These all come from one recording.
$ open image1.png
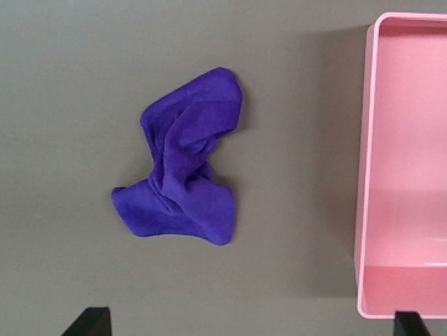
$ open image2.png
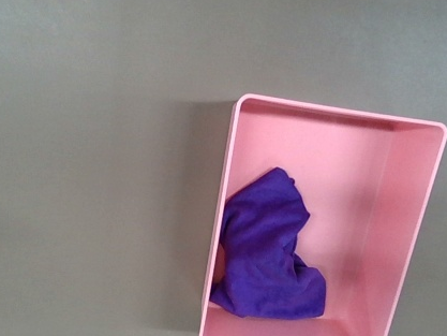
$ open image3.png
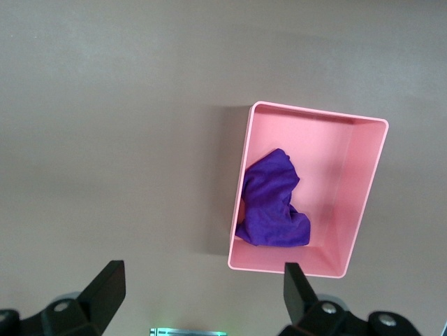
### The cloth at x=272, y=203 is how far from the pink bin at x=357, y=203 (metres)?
approximately 0.165 meters

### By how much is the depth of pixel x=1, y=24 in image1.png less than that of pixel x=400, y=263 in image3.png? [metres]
0.090 meters

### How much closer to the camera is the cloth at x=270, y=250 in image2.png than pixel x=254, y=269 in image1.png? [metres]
0.083 meters

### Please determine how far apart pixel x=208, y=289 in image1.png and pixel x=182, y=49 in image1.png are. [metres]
approximately 0.306 meters

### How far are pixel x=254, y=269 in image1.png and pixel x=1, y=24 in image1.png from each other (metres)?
approximately 0.417 meters

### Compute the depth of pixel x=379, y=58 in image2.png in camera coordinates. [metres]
approximately 0.562 meters

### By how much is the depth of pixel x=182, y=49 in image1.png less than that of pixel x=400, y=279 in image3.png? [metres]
0.119 meters

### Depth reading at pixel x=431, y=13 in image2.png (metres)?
approximately 0.558 meters

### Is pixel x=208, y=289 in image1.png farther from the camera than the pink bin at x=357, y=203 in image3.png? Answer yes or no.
yes

